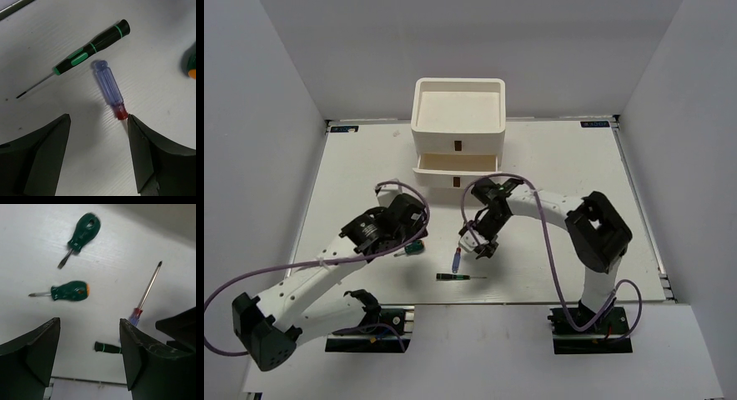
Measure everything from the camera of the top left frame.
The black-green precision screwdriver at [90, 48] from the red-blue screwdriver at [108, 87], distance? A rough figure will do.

5 centimetres

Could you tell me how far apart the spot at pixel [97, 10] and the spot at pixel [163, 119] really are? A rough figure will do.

16 centimetres

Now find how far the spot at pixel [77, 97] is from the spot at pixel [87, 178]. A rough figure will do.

10 centimetres

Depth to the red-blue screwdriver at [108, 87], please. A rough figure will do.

19 centimetres

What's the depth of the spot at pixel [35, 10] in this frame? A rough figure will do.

17 centimetres

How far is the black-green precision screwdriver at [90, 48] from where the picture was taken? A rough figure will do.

18 centimetres

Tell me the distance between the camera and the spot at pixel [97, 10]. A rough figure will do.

19 centimetres

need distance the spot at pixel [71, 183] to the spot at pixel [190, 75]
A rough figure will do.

20 centimetres

